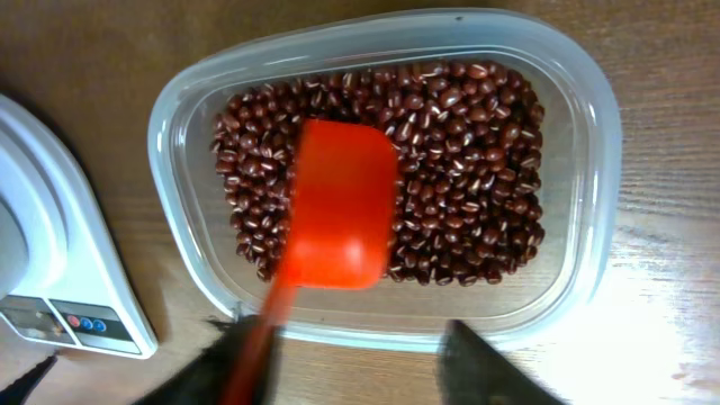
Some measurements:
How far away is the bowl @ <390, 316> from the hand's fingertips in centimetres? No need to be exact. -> approx. 6 centimeters
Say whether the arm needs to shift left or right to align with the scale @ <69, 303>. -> left
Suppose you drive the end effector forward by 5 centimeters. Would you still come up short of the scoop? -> no
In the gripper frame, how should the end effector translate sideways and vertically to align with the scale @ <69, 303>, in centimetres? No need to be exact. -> 23 centimeters to the left / 12 centimeters down
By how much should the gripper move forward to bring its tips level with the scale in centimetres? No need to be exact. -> approx. 15 centimeters
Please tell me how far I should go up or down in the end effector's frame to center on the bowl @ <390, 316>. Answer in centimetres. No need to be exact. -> 4 centimeters down
